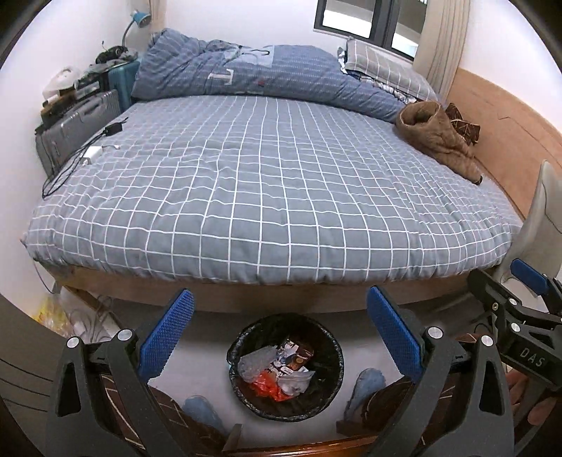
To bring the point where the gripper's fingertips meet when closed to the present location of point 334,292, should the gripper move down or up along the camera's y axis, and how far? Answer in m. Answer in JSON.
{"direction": "down", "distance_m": 0.093}

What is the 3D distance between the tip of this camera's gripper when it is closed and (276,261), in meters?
0.208

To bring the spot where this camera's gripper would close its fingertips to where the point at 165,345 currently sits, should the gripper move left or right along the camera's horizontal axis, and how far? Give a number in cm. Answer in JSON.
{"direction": "left", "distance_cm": 5.0}

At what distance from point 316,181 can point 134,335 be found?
44.9 cm

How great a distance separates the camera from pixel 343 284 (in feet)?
1.228

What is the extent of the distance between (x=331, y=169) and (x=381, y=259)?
0.256 meters

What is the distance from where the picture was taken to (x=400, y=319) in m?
0.077

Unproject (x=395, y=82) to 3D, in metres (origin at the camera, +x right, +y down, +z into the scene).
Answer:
(0.662, -0.847, 0.876)

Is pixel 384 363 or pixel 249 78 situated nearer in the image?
pixel 384 363

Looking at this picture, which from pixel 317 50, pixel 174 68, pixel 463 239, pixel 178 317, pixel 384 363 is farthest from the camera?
pixel 317 50

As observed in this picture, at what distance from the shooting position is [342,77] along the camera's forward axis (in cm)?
85.6

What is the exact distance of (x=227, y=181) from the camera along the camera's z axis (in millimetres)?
415

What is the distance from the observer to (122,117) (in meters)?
0.672

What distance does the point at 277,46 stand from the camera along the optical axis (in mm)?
843

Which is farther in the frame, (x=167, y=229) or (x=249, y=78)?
(x=249, y=78)

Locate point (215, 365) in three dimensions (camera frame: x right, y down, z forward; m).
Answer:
(-0.218, 0.458, 0.613)

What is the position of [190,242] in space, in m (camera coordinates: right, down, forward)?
(-0.142, 0.018, 0.326)

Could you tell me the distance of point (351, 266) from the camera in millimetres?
351

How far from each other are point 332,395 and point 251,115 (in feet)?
2.995

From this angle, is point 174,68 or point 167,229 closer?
point 167,229

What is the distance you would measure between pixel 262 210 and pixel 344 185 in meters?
0.212

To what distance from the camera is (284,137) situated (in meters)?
0.607

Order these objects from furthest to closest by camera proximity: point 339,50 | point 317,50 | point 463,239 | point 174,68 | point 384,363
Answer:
point 339,50
point 317,50
point 174,68
point 384,363
point 463,239

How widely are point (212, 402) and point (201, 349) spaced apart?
0.200 meters

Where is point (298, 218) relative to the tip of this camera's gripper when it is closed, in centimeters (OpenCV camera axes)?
(3.3, -5.6, 24.3)

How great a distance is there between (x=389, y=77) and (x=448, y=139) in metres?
0.526

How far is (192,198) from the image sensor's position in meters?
0.373
